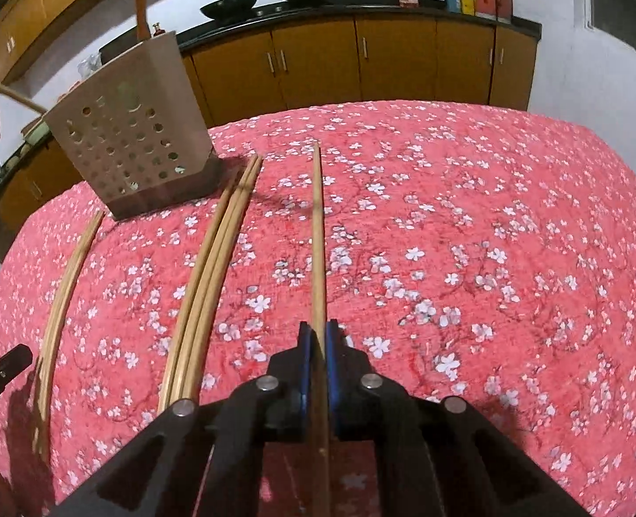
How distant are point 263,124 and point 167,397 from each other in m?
0.291

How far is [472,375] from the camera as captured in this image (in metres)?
0.104

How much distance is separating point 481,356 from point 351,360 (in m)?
0.073

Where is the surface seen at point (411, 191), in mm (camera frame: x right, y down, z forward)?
(68, -49, 186)

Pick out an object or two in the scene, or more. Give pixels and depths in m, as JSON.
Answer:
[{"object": "single chopstick", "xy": [317, 240], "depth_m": 0.165}, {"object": "red floral tablecloth", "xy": [473, 240], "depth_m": 0.152}, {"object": "perforated utensil holder", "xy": [129, 143], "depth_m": 0.164}]

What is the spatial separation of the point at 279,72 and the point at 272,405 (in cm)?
133.5

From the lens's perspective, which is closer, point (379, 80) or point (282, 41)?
point (282, 41)

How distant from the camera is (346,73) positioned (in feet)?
3.518

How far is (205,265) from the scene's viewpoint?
16.6 cm

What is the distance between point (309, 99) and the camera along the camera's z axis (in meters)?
1.168

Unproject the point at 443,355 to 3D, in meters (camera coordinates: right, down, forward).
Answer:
(0.060, 0.046, 0.114)

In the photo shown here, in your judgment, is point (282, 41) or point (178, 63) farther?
point (282, 41)

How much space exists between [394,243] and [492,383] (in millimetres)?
97

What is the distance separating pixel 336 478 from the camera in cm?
8.7

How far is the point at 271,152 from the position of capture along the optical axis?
245 mm

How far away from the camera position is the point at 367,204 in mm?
182

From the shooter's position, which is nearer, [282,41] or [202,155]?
[202,155]

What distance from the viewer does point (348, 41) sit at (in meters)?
0.940
